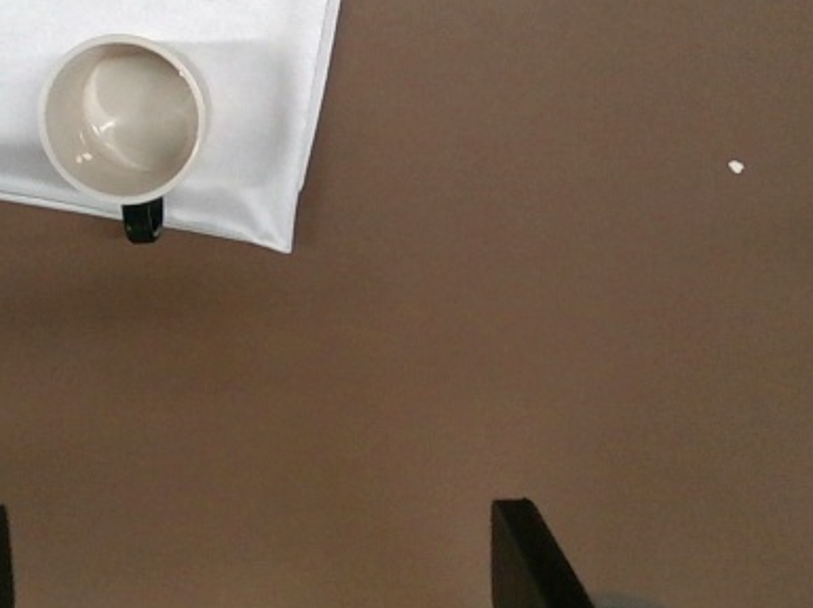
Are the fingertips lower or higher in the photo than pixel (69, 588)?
higher
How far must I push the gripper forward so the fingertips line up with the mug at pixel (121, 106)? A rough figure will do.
39 centimetres
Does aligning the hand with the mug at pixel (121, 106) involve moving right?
nope
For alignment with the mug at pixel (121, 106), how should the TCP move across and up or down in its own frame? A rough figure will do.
11 centimetres to the left / 9 centimetres up
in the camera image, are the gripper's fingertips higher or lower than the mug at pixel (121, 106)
lower
